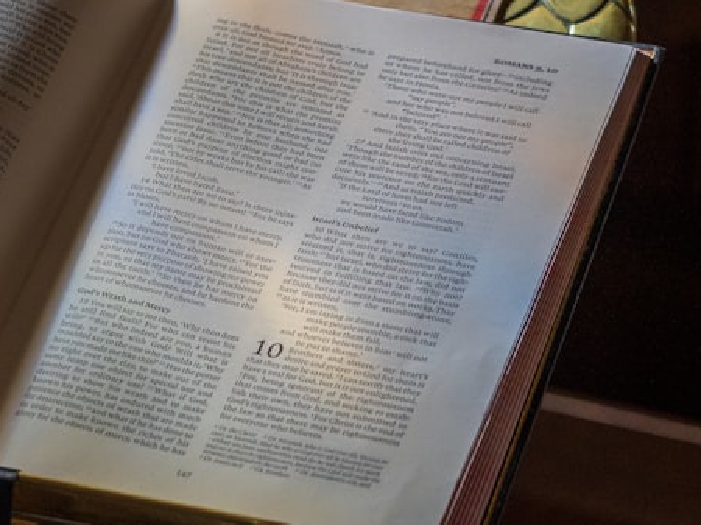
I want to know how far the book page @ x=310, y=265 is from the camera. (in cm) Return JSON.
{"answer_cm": 116.3}
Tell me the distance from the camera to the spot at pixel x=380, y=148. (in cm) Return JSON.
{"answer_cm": 119.4}
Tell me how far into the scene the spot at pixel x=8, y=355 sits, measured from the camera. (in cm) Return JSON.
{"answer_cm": 117.5}
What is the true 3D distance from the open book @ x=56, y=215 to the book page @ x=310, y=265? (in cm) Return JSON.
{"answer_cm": 12.7}
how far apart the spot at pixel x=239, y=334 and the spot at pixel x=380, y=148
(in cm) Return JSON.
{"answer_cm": 11.6}
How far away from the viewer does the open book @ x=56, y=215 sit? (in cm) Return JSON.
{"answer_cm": 122.2}
